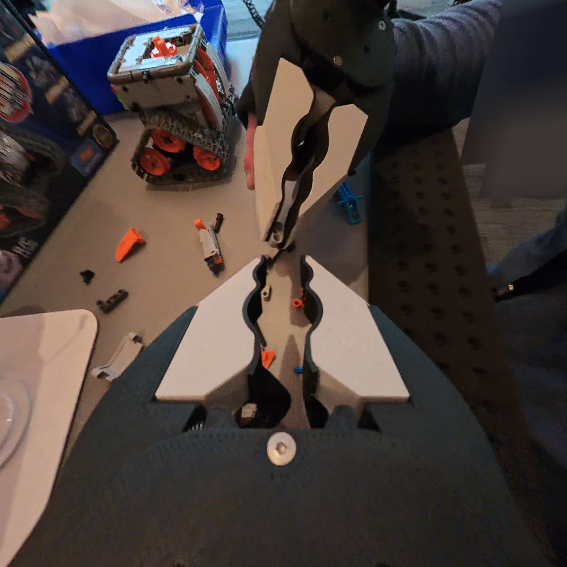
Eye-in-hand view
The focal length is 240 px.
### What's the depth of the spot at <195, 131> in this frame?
around 28.9 centimetres

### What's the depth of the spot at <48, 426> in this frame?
around 21.8 centimetres

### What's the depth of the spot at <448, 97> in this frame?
around 25.0 centimetres

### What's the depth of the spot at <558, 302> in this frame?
around 17.8 centimetres

